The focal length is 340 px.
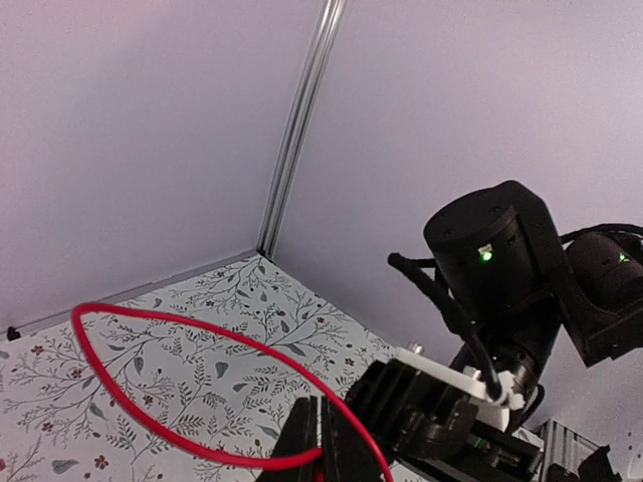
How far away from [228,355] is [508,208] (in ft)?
1.436

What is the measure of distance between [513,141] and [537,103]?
0.073 metres

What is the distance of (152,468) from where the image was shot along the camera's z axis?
286 millimetres

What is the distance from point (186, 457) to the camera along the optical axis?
12.40 inches

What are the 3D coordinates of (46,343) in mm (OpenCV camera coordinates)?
(-384, 152, 362)

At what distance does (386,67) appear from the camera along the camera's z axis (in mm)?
562

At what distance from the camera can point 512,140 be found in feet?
1.537

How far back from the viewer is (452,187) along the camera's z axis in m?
0.545

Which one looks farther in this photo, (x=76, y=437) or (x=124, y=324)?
(x=124, y=324)

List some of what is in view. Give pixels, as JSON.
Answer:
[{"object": "thick red cable", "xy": [130, 406]}]

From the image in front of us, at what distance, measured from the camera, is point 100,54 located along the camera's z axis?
323 millimetres

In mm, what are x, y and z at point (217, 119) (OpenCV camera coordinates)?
(-168, -194, 532)

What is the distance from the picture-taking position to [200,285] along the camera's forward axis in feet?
1.959

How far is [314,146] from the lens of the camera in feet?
2.246

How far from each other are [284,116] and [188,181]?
239 millimetres

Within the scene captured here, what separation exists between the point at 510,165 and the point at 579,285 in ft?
1.221

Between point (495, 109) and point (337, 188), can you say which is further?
point (337, 188)

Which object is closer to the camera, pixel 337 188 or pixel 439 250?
pixel 439 250
